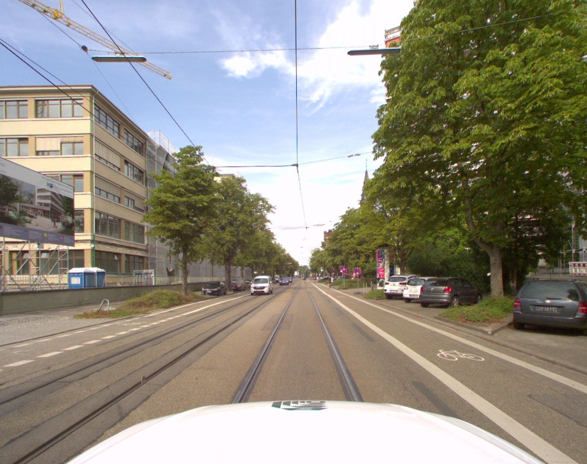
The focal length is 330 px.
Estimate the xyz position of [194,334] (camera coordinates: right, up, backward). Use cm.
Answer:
(-269, -276, -867)

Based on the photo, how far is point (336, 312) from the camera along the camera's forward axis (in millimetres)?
13839

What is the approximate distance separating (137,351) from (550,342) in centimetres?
921

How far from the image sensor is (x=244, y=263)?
180ft

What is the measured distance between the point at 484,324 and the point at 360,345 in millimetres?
5076

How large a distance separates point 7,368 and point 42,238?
13833mm

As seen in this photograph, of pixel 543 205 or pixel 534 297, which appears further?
pixel 543 205

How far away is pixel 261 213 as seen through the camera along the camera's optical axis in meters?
36.1

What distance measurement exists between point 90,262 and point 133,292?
43.0 ft

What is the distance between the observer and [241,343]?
24.3 feet

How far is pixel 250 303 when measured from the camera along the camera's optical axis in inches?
767

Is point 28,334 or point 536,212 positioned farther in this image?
point 536,212

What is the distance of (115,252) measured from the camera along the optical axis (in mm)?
38398

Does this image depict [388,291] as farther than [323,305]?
Yes

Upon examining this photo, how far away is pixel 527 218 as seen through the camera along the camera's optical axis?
1904 cm

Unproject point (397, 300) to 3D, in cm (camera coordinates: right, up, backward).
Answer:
(675, -433, -2080)

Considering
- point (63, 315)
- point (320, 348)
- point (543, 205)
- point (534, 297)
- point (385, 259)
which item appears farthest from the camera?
point (385, 259)

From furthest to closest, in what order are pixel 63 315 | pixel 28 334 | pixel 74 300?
pixel 74 300 → pixel 63 315 → pixel 28 334

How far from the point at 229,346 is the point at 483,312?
28.5ft

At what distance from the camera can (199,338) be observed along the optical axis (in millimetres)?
8079

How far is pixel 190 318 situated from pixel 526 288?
11132mm

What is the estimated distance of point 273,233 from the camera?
6864cm

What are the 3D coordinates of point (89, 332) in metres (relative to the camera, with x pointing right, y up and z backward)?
(-6.30, -3.07, -9.86)
